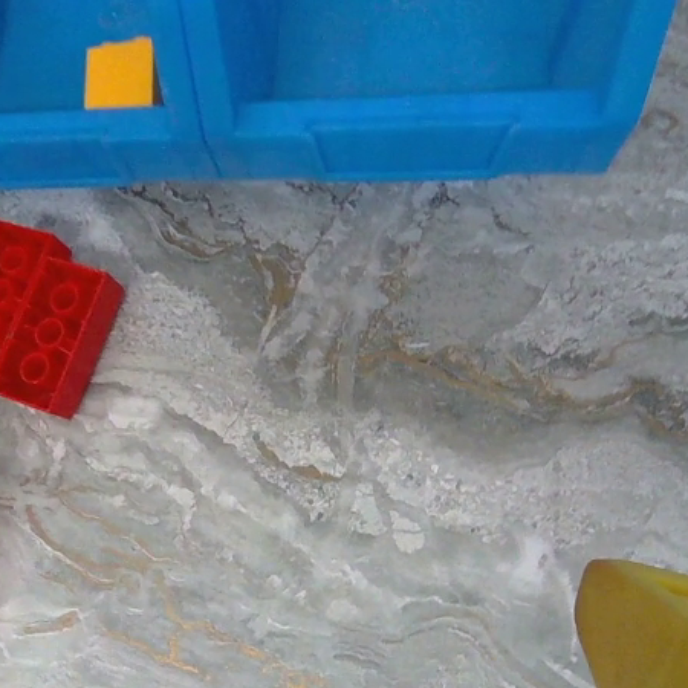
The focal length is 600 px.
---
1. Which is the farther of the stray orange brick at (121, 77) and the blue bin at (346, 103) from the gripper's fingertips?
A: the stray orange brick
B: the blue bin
A
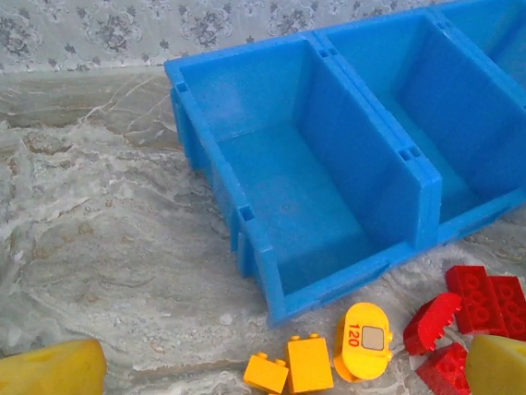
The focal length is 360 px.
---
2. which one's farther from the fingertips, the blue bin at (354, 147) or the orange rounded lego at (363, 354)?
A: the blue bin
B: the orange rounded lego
A
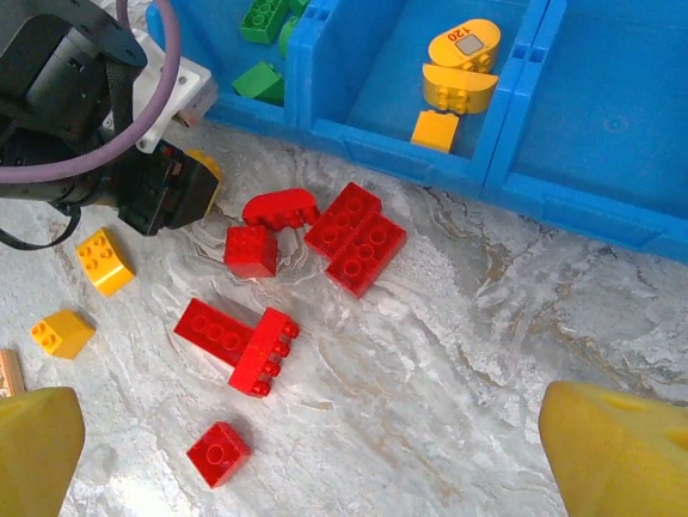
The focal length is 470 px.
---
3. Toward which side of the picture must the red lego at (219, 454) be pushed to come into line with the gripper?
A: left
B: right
B
